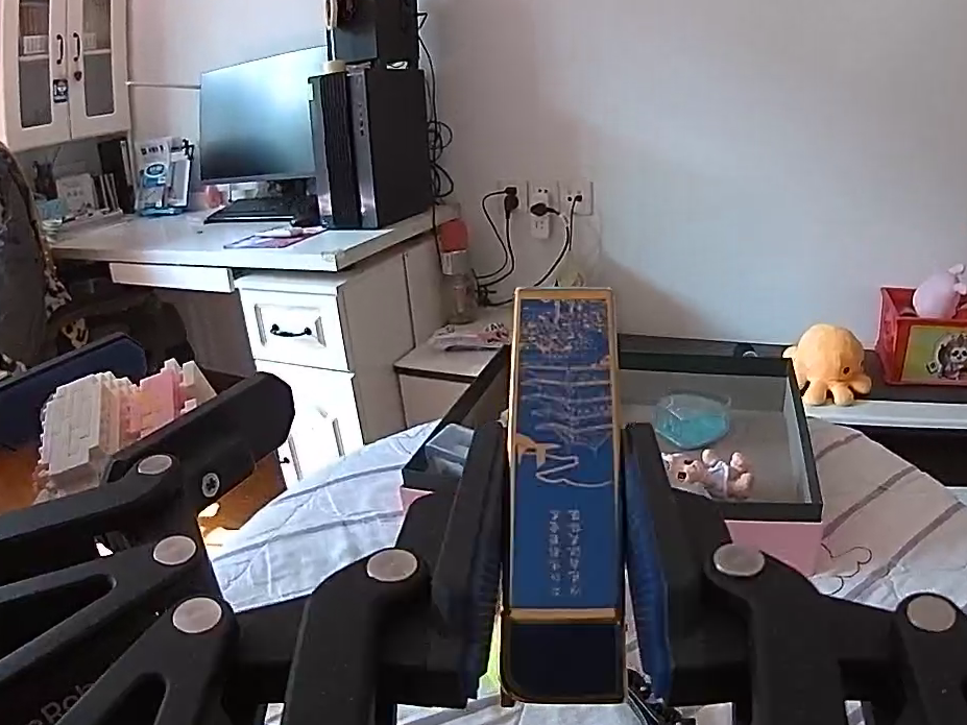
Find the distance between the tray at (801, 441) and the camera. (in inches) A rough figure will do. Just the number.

18

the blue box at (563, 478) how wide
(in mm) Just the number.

17

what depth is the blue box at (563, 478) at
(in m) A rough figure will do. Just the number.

0.10

